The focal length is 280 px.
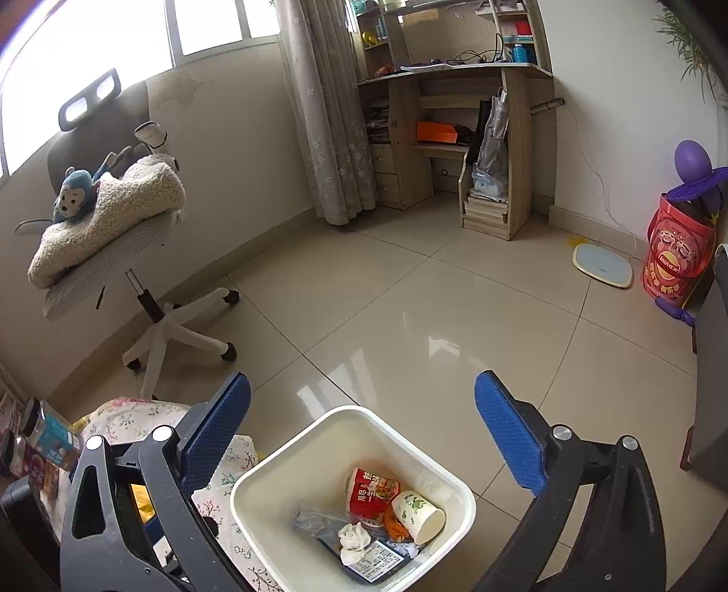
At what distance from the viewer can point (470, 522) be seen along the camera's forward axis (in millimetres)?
192

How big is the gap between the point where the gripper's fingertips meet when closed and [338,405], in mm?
558

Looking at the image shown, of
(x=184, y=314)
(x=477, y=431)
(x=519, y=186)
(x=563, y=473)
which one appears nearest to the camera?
(x=563, y=473)

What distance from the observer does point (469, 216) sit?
3.690 feet

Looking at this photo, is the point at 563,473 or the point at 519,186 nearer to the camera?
the point at 563,473

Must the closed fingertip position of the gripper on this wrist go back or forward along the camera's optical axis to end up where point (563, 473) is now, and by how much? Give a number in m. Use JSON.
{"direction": "back", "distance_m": 0.082}

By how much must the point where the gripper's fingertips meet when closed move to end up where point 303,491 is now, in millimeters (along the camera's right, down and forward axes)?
(-89, 245, 203)

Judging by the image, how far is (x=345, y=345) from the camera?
2.580ft

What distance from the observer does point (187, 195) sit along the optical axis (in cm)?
100.6

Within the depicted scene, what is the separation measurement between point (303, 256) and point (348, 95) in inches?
30.83

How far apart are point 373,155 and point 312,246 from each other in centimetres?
56.1

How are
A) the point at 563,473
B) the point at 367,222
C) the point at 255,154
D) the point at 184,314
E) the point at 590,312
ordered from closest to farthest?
1. the point at 563,473
2. the point at 590,312
3. the point at 184,314
4. the point at 255,154
5. the point at 367,222

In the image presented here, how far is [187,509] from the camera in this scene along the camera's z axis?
1.52 inches

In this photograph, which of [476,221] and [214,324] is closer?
[214,324]

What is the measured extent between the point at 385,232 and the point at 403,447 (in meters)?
1.084

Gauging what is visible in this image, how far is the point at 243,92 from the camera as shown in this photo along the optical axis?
0.958 metres

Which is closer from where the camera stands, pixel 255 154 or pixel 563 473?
pixel 563 473

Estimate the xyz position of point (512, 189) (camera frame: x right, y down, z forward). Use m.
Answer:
(0.553, -0.405, 0.891)

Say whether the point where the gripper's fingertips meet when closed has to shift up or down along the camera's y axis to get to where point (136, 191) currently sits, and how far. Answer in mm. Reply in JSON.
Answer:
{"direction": "up", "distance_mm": 266}

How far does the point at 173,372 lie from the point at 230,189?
2.750 ft

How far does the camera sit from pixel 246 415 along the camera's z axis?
64.3 centimetres

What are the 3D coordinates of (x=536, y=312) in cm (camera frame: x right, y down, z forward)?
(51.4, 4.2, 72.5)

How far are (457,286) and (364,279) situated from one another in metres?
0.329

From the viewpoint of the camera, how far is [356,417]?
1.083 feet

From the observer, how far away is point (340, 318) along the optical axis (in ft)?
2.878

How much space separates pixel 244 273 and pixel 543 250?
1.302m

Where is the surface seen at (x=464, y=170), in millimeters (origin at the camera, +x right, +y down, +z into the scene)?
(416, -528, 1023)
